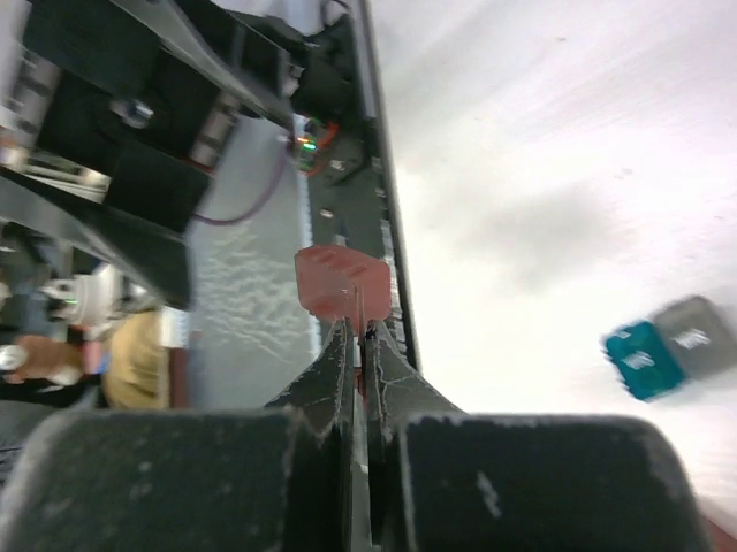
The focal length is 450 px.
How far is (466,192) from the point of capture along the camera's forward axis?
370mm

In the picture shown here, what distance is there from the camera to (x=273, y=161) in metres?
0.598

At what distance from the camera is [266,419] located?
34 millimetres

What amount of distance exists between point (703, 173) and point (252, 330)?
0.492 metres

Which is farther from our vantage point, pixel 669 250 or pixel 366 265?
pixel 669 250

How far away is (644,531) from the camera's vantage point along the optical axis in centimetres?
2.9

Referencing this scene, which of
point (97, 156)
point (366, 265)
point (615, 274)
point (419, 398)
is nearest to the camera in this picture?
point (419, 398)

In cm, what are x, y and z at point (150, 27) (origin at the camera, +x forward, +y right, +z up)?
(18.0, -8.8, 10.1)

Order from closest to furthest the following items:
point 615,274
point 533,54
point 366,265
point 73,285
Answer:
point 366,265
point 615,274
point 533,54
point 73,285

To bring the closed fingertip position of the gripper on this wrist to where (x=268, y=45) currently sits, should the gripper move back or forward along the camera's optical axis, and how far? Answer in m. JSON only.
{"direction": "forward", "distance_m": 0.072}

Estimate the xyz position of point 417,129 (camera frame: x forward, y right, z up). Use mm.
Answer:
(419, 46, 139)

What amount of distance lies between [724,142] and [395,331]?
26.6 centimetres

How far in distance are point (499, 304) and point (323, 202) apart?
0.246 metres

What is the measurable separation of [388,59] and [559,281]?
29.4 centimetres

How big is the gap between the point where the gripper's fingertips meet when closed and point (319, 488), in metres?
0.100

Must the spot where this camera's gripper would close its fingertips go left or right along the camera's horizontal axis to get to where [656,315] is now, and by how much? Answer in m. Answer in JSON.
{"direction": "right", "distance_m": 0.159}

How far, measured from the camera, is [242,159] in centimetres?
66.6

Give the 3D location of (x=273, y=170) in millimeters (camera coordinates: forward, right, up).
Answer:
(595, -126, 142)

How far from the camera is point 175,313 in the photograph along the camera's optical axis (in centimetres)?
78.1

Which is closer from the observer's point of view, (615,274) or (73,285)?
(615,274)

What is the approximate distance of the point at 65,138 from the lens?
0.223 metres

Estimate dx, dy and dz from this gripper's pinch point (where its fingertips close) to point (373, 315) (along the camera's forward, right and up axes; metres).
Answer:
(0.014, 0.004, 0.003)

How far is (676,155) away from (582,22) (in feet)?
0.406

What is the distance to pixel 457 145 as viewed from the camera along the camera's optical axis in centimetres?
38.2

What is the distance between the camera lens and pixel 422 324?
389 mm

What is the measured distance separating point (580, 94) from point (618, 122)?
0.119ft

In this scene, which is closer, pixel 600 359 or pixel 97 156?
pixel 97 156
